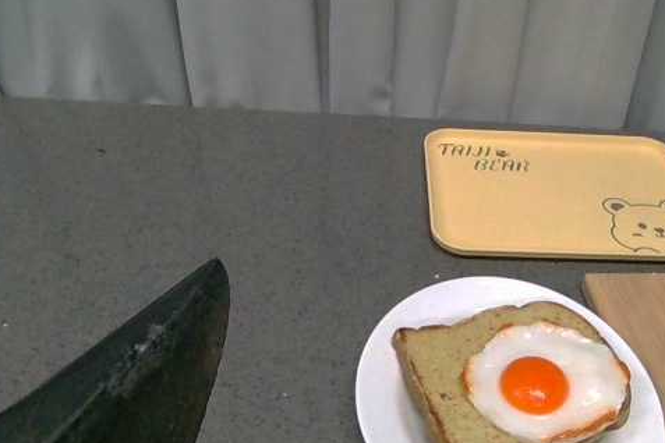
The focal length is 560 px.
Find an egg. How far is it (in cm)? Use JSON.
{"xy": [548, 385], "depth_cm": 32.8}
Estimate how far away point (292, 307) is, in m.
0.455
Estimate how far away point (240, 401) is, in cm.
37.8
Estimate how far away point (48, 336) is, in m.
0.415
